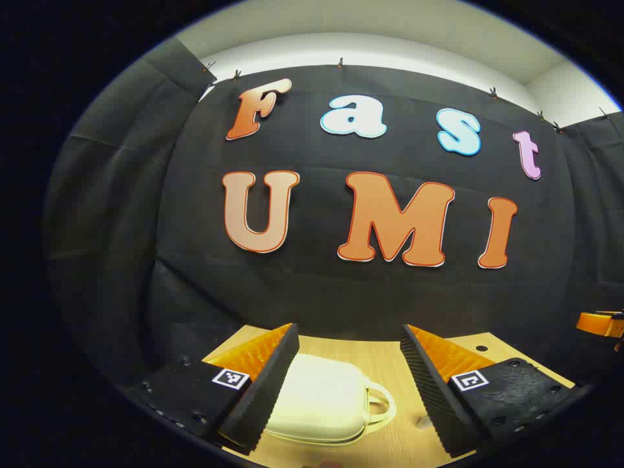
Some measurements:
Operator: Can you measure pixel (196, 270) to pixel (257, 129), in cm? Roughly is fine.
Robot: 75 centimeters
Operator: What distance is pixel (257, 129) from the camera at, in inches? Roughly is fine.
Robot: 31 inches
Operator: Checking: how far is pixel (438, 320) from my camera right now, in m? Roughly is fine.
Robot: 0.65 meters
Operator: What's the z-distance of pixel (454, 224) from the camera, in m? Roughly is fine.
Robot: 0.64 meters
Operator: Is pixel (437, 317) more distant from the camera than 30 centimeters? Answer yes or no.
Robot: yes
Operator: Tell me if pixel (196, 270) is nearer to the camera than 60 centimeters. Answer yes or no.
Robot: no
